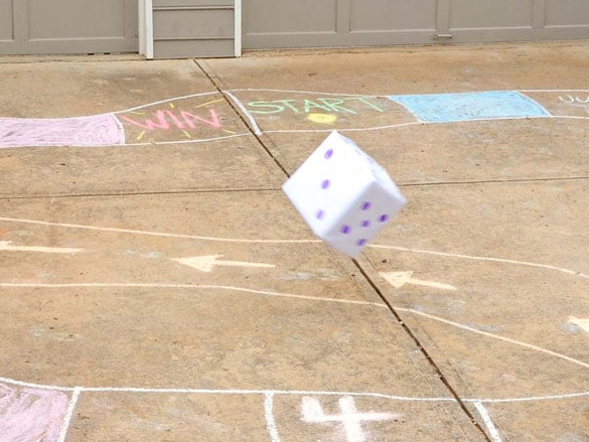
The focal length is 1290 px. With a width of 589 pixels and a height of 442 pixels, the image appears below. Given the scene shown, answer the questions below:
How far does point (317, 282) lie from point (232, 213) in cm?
98

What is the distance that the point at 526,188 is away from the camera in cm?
703

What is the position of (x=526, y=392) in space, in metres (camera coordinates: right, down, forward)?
(0.84, 0.62, 4.67)

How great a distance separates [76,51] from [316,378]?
5676 mm

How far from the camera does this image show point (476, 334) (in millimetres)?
5149

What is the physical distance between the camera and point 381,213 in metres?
4.56

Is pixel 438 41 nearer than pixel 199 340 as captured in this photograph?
No

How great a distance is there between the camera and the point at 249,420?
441cm

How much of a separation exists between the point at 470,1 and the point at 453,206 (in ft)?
13.8

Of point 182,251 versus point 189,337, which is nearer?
point 189,337

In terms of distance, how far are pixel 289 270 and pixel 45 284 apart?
1075 millimetres

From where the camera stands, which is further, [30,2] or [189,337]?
[30,2]

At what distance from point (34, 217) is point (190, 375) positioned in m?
1.90

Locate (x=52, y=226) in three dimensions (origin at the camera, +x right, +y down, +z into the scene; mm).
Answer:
(-1166, 24, 6214)

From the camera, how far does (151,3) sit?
9722mm

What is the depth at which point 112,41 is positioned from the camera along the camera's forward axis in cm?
988

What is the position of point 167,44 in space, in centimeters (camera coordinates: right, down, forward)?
(-97, -134, 986)

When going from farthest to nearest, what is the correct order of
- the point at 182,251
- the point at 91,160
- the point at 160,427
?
the point at 91,160, the point at 182,251, the point at 160,427

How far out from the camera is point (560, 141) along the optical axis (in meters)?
7.93

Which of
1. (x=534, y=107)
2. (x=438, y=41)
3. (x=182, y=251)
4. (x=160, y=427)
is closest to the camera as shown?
(x=160, y=427)

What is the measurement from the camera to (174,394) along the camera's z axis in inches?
181

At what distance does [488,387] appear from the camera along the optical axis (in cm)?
470

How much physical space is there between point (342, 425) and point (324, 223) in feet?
2.36
